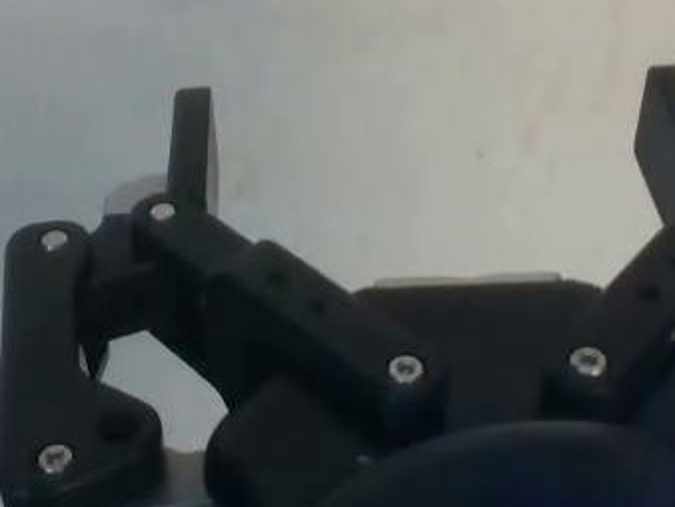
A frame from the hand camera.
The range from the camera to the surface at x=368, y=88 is 405 millimeters.
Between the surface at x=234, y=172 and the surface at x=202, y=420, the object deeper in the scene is the surface at x=202, y=420.
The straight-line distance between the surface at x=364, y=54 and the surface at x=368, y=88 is 13 millimeters.
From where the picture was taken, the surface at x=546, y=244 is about 451 millimeters away.
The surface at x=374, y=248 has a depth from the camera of 443 millimeters.
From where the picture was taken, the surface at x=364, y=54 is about 398 millimeters away.
